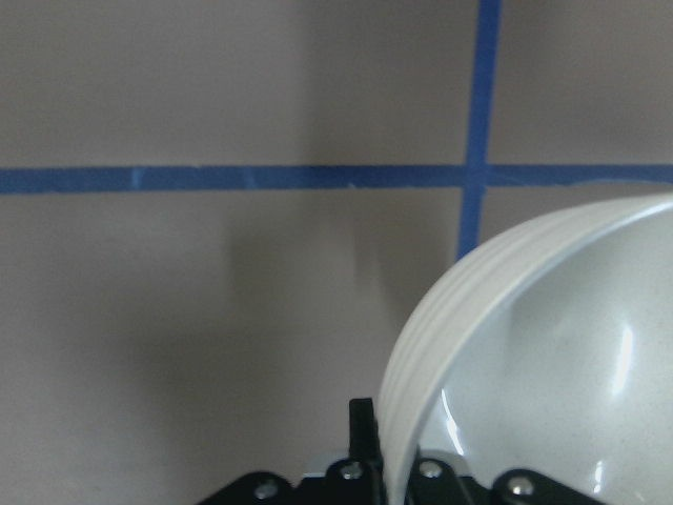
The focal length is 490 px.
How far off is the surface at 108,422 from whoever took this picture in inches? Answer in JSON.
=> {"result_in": 8.3}
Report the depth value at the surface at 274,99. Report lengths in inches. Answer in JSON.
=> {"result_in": 7.6}
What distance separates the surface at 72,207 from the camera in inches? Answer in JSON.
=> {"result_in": 7.4}
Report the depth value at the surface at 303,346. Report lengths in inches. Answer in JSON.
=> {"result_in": 8.7}
